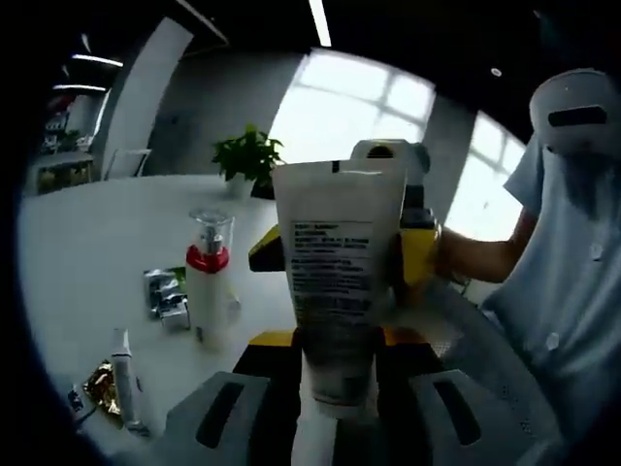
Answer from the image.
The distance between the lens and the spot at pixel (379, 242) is 3 inches.
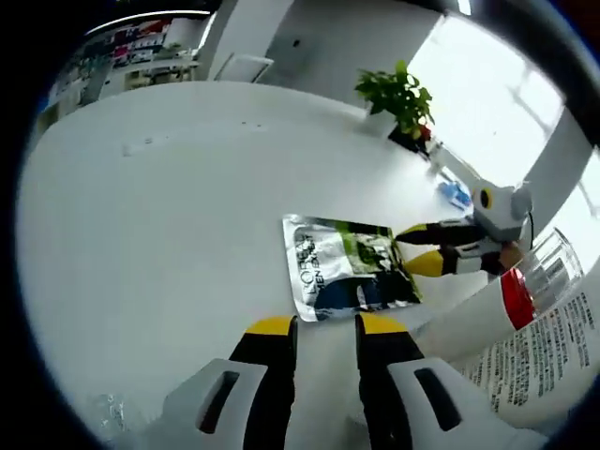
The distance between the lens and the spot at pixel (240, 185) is 8 inches.
